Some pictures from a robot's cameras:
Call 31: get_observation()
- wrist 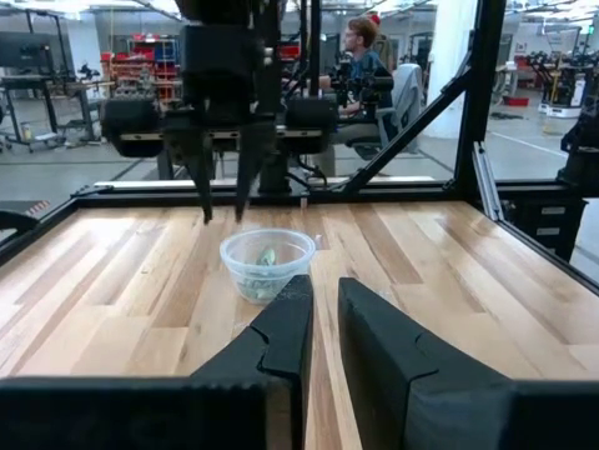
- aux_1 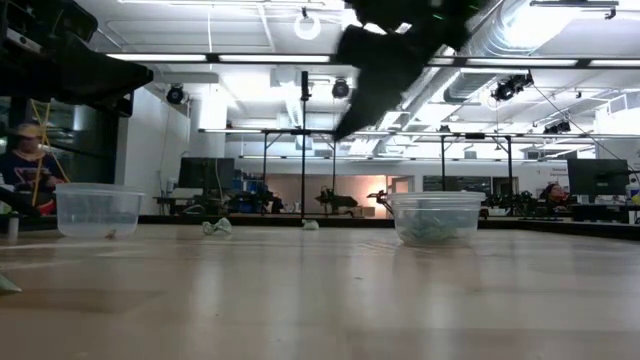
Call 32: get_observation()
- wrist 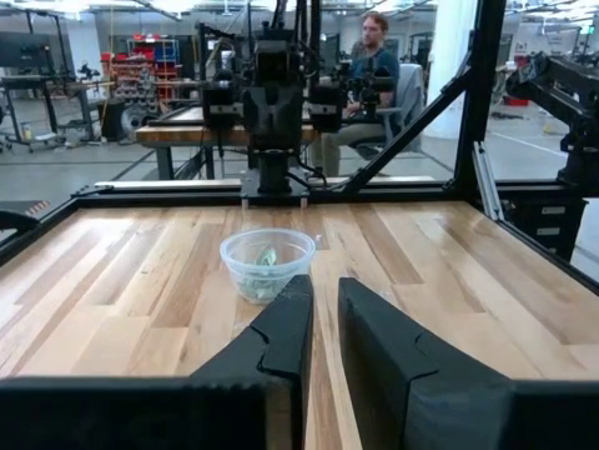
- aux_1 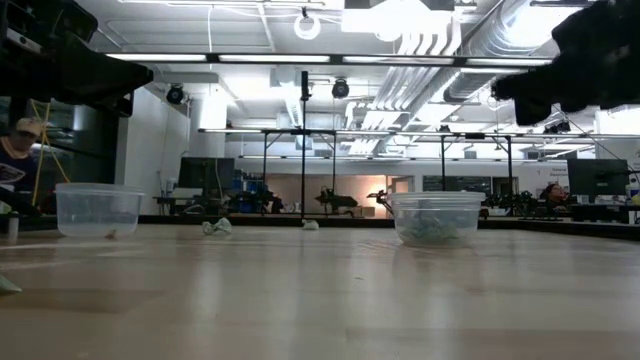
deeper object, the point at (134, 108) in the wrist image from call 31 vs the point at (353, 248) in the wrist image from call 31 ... the point at (353, 248) in the wrist image from call 31
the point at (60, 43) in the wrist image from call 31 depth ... 4.1 metres
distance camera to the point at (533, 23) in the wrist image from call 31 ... 4.3 metres
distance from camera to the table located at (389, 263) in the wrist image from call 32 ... 0.5 metres
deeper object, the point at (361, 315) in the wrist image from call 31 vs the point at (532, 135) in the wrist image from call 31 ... the point at (532, 135) in the wrist image from call 31
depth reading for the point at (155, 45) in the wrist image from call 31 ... 3.9 metres
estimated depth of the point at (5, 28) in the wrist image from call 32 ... 4.1 metres
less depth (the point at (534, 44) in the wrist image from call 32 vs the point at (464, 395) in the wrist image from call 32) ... the point at (464, 395) in the wrist image from call 32
